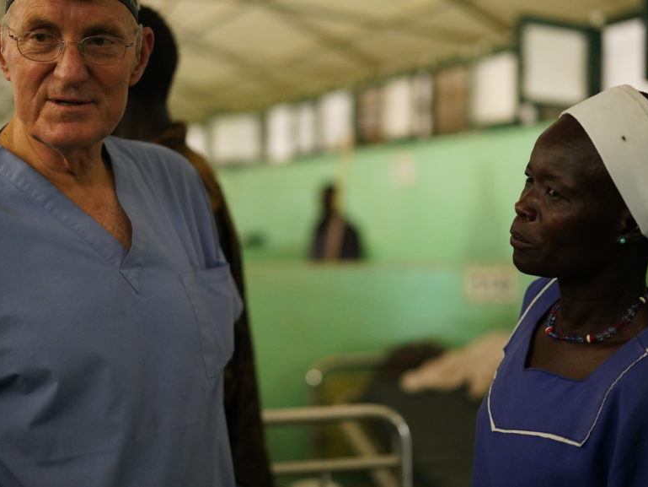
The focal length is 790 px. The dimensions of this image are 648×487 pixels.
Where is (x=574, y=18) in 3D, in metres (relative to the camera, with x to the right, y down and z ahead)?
(1.69, -1.52, 5.37)

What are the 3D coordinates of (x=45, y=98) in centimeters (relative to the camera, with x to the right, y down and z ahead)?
(-37, -19, 105)

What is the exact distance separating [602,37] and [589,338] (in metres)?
4.37

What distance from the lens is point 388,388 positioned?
439 cm

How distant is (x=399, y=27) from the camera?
6.30 metres

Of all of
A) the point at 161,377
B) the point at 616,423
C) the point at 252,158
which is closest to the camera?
the point at 616,423

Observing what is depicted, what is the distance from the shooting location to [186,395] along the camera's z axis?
3.75ft

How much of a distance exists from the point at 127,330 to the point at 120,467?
184 mm

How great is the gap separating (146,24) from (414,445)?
2.51 m

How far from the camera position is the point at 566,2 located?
16.9 ft

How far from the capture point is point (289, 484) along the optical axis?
173 inches

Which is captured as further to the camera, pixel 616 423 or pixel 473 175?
pixel 473 175

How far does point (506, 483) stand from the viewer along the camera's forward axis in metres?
1.03

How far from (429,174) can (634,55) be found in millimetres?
1755

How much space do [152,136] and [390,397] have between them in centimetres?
290

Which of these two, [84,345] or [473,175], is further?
[473,175]

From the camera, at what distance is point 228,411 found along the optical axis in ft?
5.25

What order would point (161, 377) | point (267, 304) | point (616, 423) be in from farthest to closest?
point (267, 304)
point (161, 377)
point (616, 423)

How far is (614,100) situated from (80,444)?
827 mm

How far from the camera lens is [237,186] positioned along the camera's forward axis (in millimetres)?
8567

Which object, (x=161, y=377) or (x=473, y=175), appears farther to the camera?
(x=473, y=175)

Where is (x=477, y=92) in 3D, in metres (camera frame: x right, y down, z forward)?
(1.08, -1.06, 5.57)

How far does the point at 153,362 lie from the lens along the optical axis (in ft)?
3.63
